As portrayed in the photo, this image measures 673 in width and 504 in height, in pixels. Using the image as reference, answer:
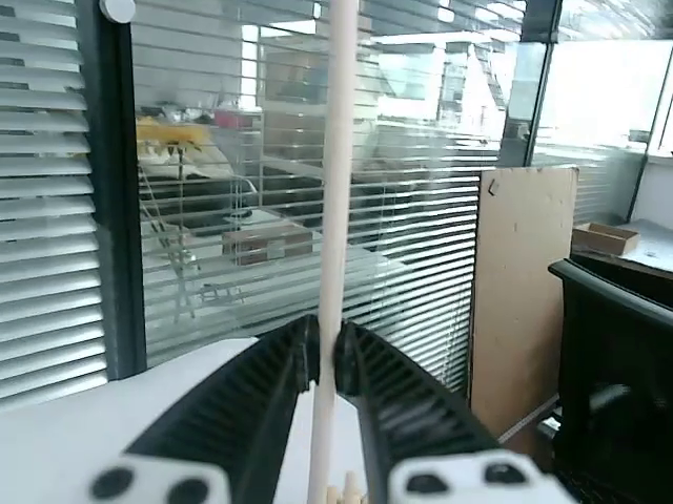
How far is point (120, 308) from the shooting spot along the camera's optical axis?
23.20 inches

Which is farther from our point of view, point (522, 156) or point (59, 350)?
point (522, 156)

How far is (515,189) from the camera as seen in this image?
1.101m

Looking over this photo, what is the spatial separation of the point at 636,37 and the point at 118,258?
1.542 m

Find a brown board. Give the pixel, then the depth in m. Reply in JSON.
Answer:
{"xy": [527, 284], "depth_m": 1.189}

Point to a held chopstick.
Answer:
(339, 156)

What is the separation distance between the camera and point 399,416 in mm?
94

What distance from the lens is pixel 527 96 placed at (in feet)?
3.663

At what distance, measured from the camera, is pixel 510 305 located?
1.160m

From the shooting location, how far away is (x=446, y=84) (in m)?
0.931

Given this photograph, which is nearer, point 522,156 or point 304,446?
point 304,446

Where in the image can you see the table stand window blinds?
(64,209)

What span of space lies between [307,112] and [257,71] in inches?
4.09

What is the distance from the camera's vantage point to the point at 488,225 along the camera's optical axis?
1.060 m

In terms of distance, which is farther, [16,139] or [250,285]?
[250,285]

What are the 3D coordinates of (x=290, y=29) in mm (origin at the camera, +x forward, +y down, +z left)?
(676, -316, 78)

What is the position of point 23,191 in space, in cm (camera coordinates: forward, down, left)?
(50.6, -6.5, 34.4)

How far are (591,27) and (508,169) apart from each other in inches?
19.15

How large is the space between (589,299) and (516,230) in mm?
603

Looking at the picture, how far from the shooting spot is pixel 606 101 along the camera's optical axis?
4.511 ft
